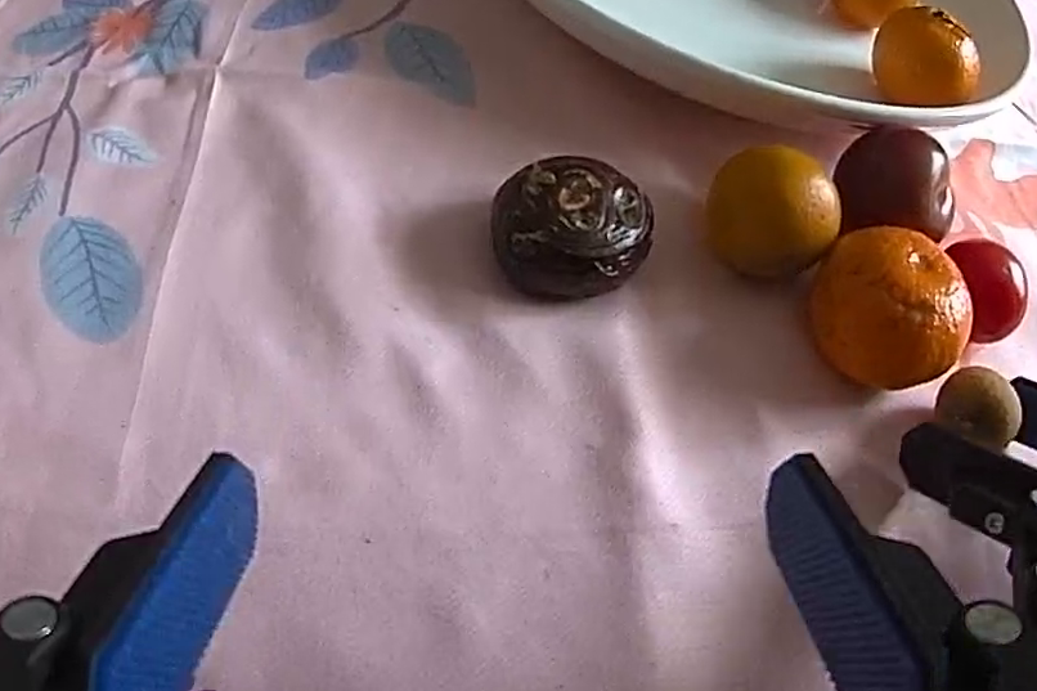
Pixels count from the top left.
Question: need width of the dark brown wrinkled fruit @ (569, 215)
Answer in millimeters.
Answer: 42 millimeters.

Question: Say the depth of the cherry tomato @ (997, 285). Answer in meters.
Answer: 0.195 meters.

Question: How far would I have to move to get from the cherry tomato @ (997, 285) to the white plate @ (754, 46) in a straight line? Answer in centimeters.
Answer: 12.5 centimeters.

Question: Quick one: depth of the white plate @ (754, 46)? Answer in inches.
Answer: 10.8 inches.

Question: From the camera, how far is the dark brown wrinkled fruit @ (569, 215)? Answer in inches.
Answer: 7.6 inches.

